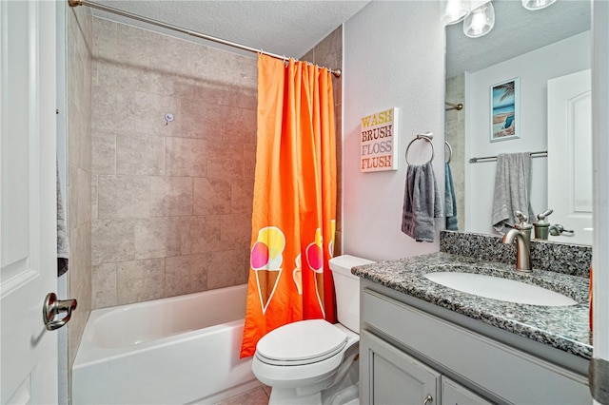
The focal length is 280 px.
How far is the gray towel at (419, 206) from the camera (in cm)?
140.0
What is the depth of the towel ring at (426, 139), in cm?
144.5
